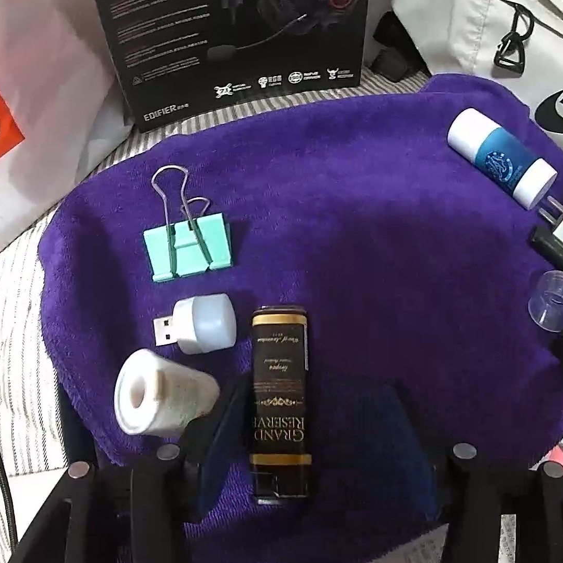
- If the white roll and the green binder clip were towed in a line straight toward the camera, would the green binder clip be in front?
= no
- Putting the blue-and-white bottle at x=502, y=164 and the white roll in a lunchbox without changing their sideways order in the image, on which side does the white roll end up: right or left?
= left
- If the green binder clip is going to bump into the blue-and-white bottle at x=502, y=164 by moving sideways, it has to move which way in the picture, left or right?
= right
